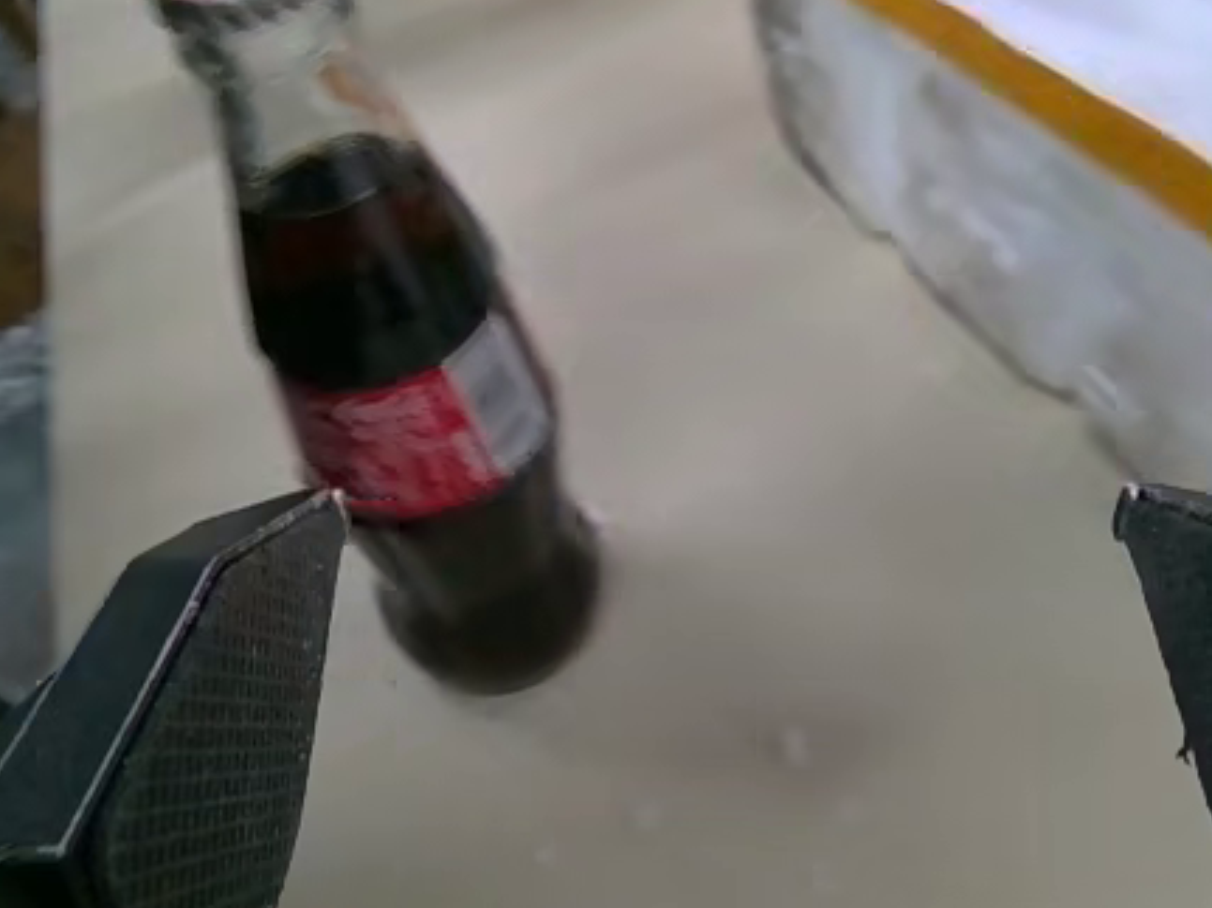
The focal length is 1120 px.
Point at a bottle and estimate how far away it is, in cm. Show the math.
Pixel: (386, 321)
Edge pixels: (258, 347), (493, 253)
Apparent span = sqrt((493 - 258)^2 + (347 - 253)^2) = 253 px
Actual span: about 4.6 cm
Distance from the camera = focal length * actual span / apparent span = 1120 * 4.6 / 253 = 20.4 cm
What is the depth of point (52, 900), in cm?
5.7
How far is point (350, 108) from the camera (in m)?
0.178
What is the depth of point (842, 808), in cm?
24.4
